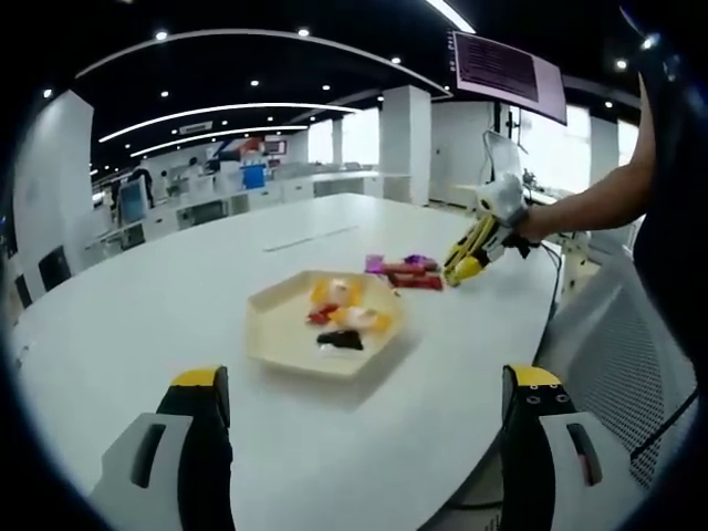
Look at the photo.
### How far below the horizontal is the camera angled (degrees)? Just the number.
25

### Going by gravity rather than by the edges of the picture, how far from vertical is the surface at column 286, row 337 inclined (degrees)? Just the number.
89

